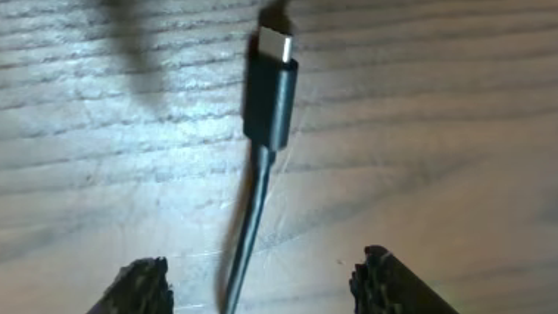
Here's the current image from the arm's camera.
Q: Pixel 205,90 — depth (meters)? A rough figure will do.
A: 0.11 meters
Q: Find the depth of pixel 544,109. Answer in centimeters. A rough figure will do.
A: 14 centimeters
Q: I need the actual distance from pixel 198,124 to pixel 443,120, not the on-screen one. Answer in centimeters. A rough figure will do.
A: 7 centimeters
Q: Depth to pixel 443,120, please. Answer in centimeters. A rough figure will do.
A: 14 centimeters
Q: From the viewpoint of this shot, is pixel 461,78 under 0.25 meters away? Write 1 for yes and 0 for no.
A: 1
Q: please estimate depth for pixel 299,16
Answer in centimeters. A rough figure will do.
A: 11 centimeters
